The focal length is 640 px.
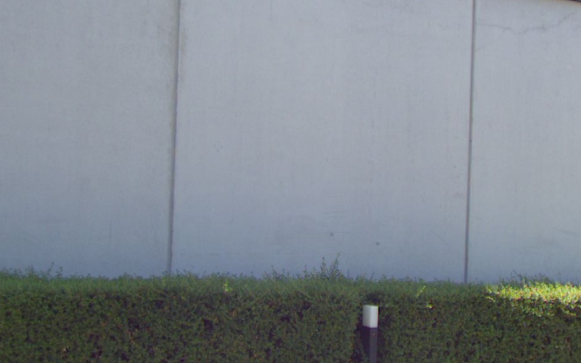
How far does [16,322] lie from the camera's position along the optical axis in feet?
12.6

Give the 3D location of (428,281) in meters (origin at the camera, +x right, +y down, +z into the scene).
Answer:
(1.12, 0.78, 5.17)

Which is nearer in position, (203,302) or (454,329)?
(203,302)

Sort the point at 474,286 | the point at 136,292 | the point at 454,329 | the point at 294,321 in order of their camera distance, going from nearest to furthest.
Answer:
the point at 136,292 < the point at 294,321 < the point at 454,329 < the point at 474,286

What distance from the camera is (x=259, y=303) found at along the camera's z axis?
4393 millimetres

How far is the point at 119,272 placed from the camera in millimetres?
5220

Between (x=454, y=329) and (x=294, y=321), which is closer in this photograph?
(x=294, y=321)

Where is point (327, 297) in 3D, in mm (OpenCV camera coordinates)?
(259, 797, 4524)

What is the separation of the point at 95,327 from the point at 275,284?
4.78 ft

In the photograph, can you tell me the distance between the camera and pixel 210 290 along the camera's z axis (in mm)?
4293

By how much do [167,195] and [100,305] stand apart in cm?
157

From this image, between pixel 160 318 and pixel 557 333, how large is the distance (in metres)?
3.19

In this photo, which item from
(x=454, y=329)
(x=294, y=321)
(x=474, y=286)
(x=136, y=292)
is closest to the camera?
(x=136, y=292)

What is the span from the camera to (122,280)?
4.70 metres

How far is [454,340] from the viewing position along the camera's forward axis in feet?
15.9

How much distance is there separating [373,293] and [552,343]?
61.0 inches

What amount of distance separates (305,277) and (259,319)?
53 cm

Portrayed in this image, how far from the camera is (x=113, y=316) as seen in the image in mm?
4017

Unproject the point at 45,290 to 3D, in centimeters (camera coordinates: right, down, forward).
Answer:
(-153, 66, 395)

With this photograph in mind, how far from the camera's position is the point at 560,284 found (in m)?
5.46

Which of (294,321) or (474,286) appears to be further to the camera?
(474,286)

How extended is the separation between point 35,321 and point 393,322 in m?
2.46

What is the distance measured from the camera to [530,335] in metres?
5.06
